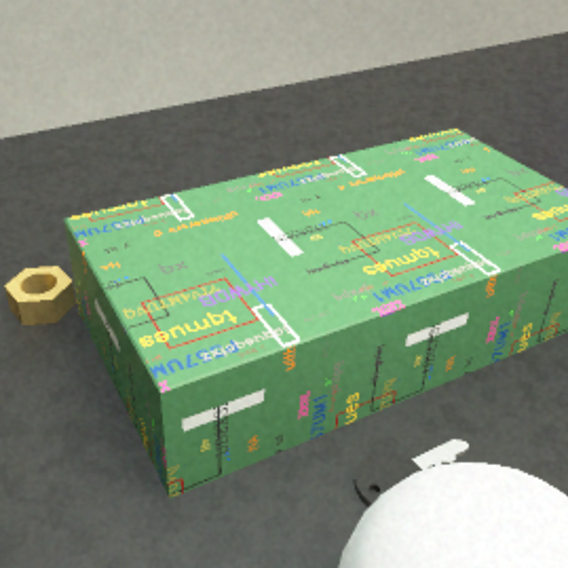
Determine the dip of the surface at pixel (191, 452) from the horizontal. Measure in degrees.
Around 90°.
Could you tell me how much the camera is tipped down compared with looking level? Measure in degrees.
Around 36°.
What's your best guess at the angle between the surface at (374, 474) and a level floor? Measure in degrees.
Around 1°.
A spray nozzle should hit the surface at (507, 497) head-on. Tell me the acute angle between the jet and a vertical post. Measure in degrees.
Around 14°.
